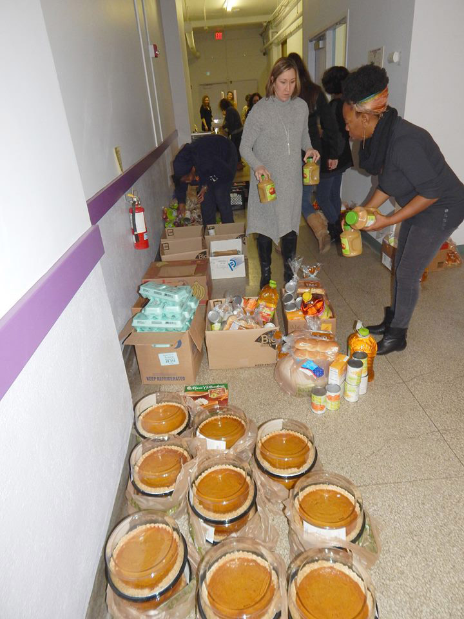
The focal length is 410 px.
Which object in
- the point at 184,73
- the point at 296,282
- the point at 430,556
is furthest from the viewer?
the point at 184,73

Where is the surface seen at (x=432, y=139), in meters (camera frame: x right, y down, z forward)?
(0.89, -0.76, 1.84)

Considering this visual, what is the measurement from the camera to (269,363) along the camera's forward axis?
234 centimetres

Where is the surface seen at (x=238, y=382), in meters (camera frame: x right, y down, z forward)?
(0.03, 0.40, 2.23)

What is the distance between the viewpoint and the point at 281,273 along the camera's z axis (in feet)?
11.6

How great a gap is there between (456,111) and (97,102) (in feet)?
8.87

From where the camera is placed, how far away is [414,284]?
2.18 meters

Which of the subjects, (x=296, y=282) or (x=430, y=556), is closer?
(x=430, y=556)

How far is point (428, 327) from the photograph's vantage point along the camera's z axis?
8.52ft

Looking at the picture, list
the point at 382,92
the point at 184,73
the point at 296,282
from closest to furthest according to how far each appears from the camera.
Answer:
the point at 382,92
the point at 296,282
the point at 184,73

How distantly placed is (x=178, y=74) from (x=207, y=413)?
5.69 meters

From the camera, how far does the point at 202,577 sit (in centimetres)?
112

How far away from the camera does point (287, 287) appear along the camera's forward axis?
257cm

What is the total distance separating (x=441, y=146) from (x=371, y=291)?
1.36m

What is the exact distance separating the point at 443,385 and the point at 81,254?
71.8 inches

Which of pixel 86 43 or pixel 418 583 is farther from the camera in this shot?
pixel 86 43

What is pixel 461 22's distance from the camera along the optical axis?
116 inches

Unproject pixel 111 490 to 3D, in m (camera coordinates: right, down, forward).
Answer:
(-0.43, 0.65, 1.49)

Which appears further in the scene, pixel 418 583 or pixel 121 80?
pixel 121 80

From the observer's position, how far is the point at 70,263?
1.19 meters

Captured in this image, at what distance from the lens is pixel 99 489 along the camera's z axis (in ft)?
4.48

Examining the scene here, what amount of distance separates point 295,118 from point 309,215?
1377mm

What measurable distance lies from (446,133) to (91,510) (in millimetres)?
3543
